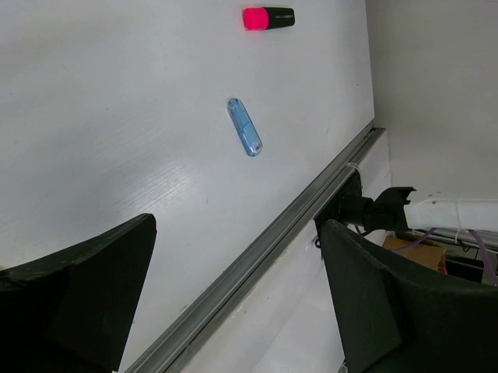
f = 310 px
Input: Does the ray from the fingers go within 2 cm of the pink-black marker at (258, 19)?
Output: No
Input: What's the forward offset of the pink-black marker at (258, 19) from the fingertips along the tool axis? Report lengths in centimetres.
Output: 33.8
